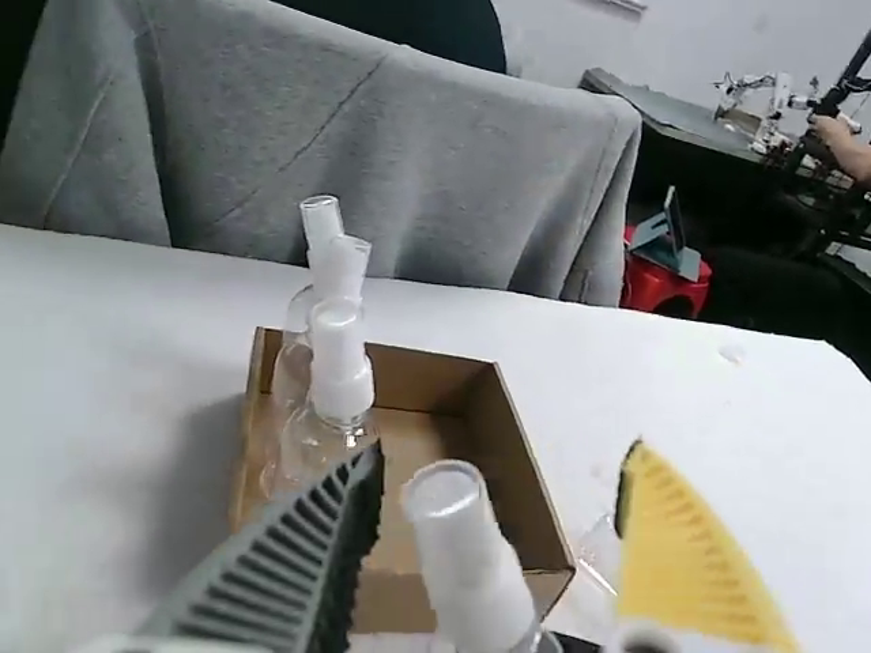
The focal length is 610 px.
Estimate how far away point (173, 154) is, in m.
0.442
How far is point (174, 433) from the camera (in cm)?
32.3
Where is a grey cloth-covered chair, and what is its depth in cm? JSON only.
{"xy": [342, 150], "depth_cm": 44.9}
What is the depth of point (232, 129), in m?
0.430
